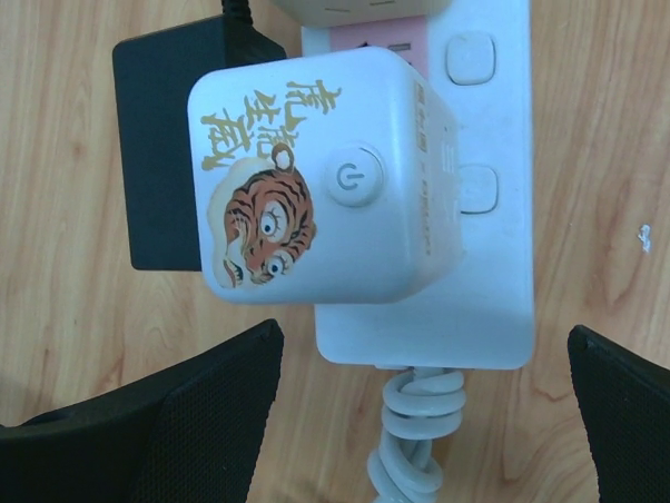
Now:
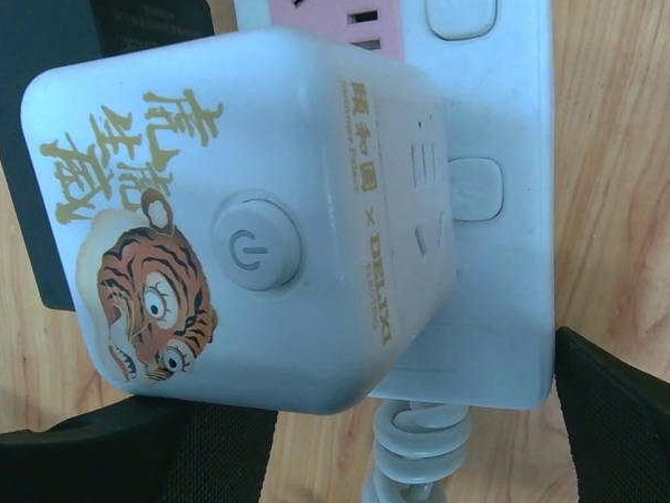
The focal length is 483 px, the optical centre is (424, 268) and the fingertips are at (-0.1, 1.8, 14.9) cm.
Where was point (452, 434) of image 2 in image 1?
[452, 398]
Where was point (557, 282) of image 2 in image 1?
[538, 262]
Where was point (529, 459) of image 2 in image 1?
[520, 421]
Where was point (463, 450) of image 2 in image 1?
[461, 413]
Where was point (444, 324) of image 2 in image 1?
[448, 294]
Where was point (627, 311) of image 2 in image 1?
[598, 285]
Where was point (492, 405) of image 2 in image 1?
[486, 367]
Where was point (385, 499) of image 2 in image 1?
[392, 459]
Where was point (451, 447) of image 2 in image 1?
[451, 409]
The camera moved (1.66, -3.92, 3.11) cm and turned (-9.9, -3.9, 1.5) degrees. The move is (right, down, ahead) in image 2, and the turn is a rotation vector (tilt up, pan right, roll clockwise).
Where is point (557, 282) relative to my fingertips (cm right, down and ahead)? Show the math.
Same point in image 1: (538, 262)
Lens distortion: small
Corrected for the turn = (538, 262) rotated by (9.9, 3.9, -1.5) degrees = (574, 173)
Shift in y = 173 - 282 = -109 px
Pixels from centre = 173 - 268 = -95 px
Depth = (focal length × move down - pixels from centre × move ahead) / shift = (483 × (-3.92) - (-95) × 3.11) / (-109) = (-1893.36 - (-295.45)) / (-109) = -1597.91 / (-109) = 14.7 cm
Right of the camera = (x - centre x) × depth / focal length = (557 - 424) × 14.7 / 483 = 4.0 cm
Down from the camera = (y - centre y) × depth / focal length = (282 - 268) × 14.7 / 483 = 0.4 cm
Offset = (right, down, depth) - fingertips = (4.0, 0.4, 14.7) - (-0.1, 1.8, 14.9) = (4.1, -1.4, -0.2) cm
Would the fingertips close on that exact spot? maybe
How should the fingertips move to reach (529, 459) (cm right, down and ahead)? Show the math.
Same point in image 1: (520, 421)
Lens distortion: small
Corrected for the turn = (520, 421) rotated by (9.9, 3.9, -1.5) degrees = (553, 332)
Shift in y = 332 - 459 = -127 px
Pixels from centre = 332 - 268 = 64 px
Depth = (focal length × move down - pixels from centre × move ahead) / shift = (483 × (-3.92) - 64 × 3.11) / (-127) = (-1893.36 - 199.04) / (-127) = -2092.4 / (-127) = 16.5 cm
Right of the camera = (x - centre x) × depth / focal length = (529 - 424) × 16.5 / 483 = 3.6 cm
Down from the camera = (y - centre y) × depth / focal length = (459 - 268) × 16.5 / 483 = 6.5 cm
Offset = (right, down, depth) - fingertips = (3.6, 6.5, 16.5) - (-0.1, 1.8, 14.9) = (3.7, 4.7, 1.6) cm
Would the fingertips close on that exact spot? no
